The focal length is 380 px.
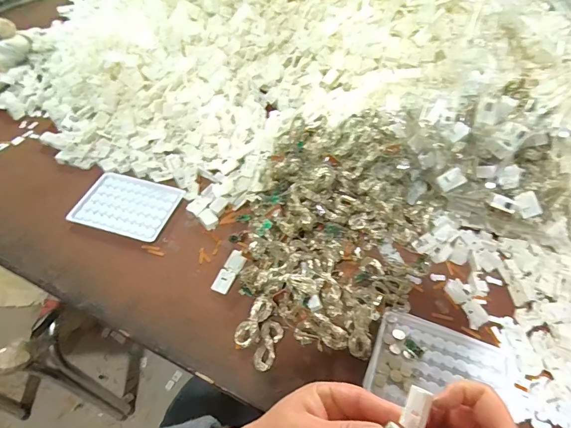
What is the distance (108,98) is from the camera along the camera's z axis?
61.6cm

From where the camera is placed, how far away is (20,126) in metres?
0.65

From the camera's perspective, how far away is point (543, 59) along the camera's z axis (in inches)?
21.25

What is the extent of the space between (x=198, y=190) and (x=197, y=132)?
10.1 centimetres

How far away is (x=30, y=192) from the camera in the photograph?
0.56 metres

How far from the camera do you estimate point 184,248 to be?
1.603ft

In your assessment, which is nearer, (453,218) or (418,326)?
(418,326)

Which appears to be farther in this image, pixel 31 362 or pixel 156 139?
pixel 31 362

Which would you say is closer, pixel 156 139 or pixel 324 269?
pixel 324 269

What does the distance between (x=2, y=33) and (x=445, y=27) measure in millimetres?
781

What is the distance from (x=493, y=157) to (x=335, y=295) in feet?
0.78

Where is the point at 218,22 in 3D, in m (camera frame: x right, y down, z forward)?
(-0.122, -0.349, 0.684)

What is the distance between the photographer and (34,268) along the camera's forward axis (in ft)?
1.52

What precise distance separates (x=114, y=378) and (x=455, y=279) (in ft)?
3.45

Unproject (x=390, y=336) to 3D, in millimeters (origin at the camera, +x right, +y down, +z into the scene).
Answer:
(109, 127, 389)

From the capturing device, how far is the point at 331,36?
655mm

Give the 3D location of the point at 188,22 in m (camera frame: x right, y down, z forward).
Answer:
(-0.175, -0.343, 0.674)

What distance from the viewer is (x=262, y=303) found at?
1.342ft

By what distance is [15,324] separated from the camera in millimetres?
709

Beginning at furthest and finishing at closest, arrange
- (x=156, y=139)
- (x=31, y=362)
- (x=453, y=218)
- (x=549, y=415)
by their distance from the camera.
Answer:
1. (x=31, y=362)
2. (x=156, y=139)
3. (x=453, y=218)
4. (x=549, y=415)

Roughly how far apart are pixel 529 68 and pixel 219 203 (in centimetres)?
48.5

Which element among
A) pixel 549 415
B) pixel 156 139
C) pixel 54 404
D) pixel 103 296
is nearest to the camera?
pixel 549 415

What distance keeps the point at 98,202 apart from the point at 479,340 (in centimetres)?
51.2
